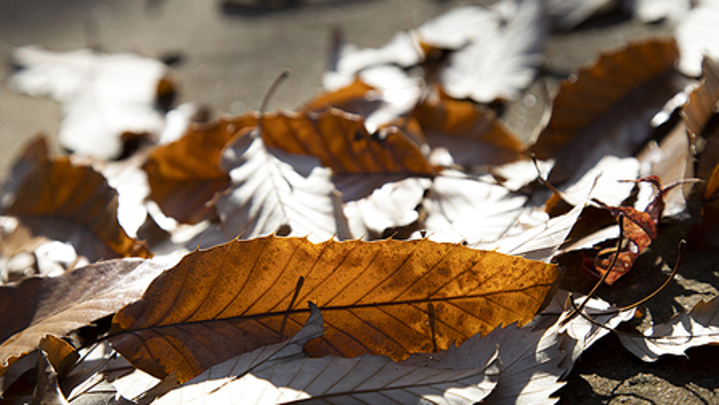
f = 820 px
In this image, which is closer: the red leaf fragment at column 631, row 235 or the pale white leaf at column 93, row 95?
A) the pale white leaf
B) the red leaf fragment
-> B
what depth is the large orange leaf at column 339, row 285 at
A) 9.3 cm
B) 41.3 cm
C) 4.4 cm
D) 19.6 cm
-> D
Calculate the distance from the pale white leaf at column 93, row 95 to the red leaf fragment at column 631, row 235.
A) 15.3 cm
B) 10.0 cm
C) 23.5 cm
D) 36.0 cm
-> C
